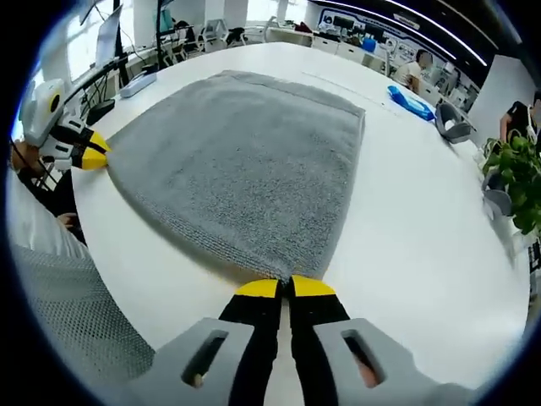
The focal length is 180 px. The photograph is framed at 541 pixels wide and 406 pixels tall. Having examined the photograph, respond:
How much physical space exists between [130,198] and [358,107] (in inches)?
15.42

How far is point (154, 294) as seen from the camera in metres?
0.103

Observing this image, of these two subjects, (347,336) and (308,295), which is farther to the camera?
(308,295)

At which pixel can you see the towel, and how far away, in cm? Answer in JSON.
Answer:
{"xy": [241, 164], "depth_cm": 17.1}

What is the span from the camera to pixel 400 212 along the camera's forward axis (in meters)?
0.175

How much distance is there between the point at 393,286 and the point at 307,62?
0.674m

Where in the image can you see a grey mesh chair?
(59, 321)

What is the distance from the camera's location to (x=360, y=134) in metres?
0.235

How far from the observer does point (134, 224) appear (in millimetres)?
131

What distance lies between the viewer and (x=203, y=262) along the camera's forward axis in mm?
126

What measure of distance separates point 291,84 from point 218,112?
0.591 ft

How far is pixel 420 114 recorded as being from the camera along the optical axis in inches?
15.53

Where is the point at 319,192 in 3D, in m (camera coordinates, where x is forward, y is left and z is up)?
(0.161, -0.037, 0.005)

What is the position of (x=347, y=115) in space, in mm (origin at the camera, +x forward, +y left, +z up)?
(261, -113, 137)

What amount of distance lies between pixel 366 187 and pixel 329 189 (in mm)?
58

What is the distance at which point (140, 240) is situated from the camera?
0.125 meters

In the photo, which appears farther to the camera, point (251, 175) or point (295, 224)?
point (251, 175)

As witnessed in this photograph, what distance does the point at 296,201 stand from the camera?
0.152 meters

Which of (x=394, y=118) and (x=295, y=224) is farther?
(x=394, y=118)
